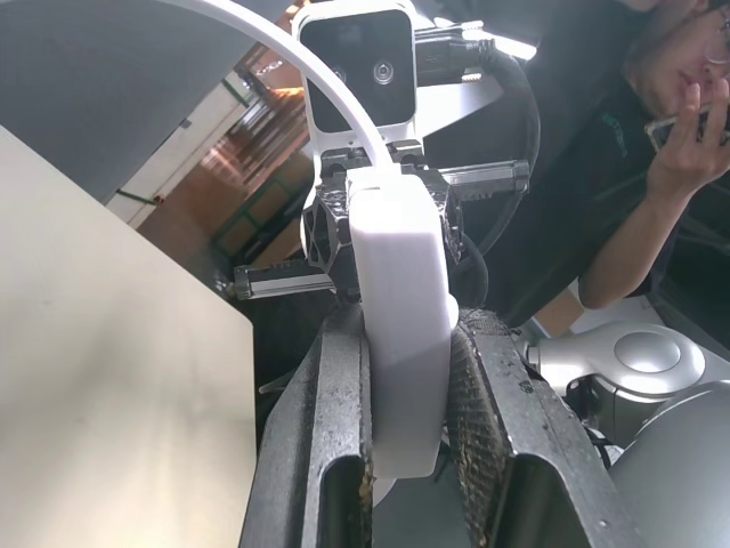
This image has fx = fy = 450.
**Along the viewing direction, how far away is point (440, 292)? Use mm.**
The depth is 79 millimetres.

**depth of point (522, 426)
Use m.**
0.063 metres, roughly.

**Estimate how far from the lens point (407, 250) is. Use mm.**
It's 76 millimetres away.

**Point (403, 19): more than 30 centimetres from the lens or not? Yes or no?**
No.

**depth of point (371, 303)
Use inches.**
Roughly 3.1 inches from the viewpoint.

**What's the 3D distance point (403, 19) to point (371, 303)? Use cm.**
They're about 13.3 centimetres apart.

